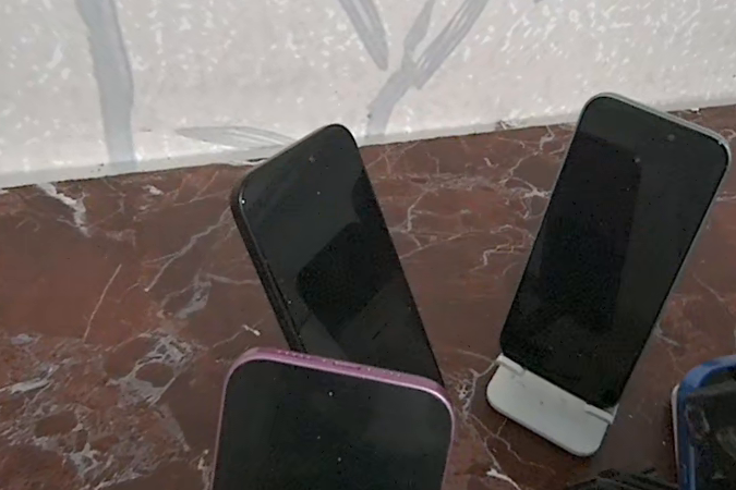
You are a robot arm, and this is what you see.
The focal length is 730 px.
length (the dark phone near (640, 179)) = 145 mm
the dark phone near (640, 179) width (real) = 69 mm
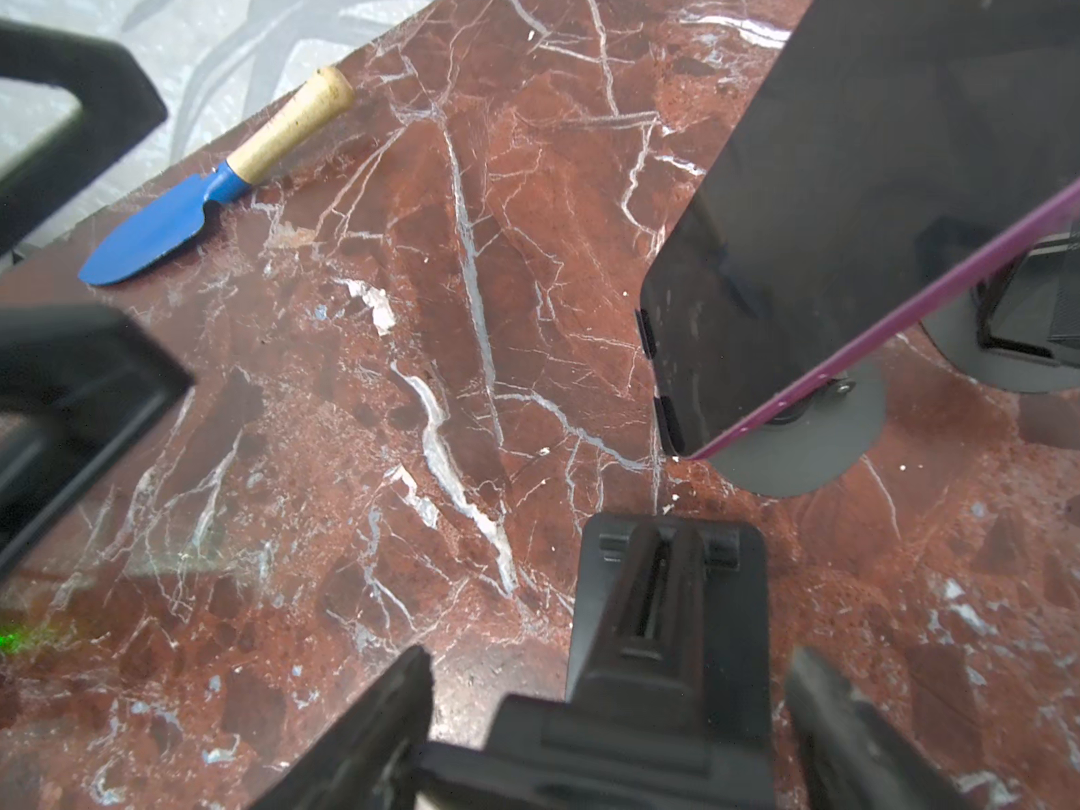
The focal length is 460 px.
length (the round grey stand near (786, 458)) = 70 mm
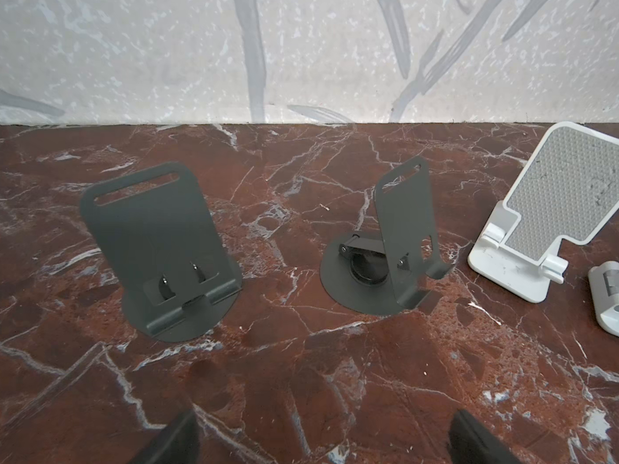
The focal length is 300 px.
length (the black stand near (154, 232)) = 110 mm
